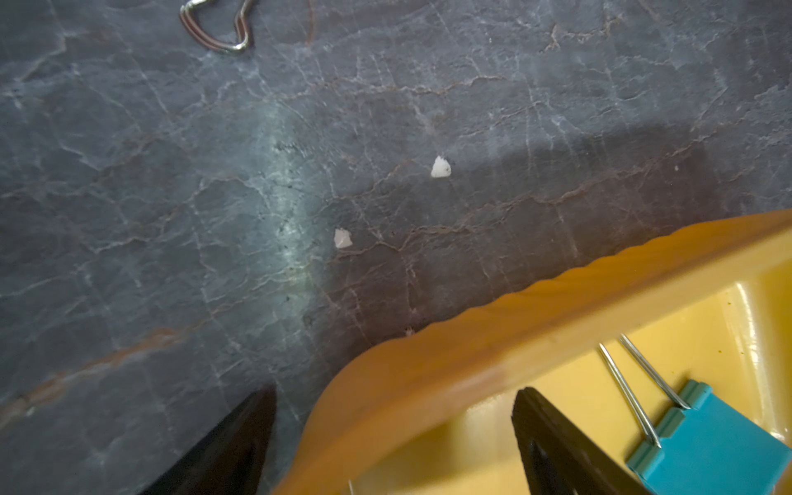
Q1. how much sideways and how much vertical for the gripper to target the teal binder clip near 705,452
Roughly is fine. Write numbers in words.
A1. right: fourteen centimetres, down: four centimetres

